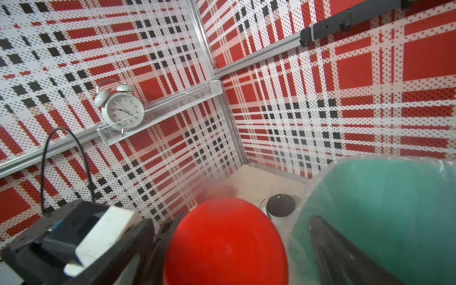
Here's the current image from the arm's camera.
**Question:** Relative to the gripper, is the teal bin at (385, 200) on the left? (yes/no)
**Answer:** No

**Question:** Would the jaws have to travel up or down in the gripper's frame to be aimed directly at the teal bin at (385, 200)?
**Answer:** down

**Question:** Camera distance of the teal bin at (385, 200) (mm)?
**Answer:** 239

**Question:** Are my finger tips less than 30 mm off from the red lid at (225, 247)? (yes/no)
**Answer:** Yes

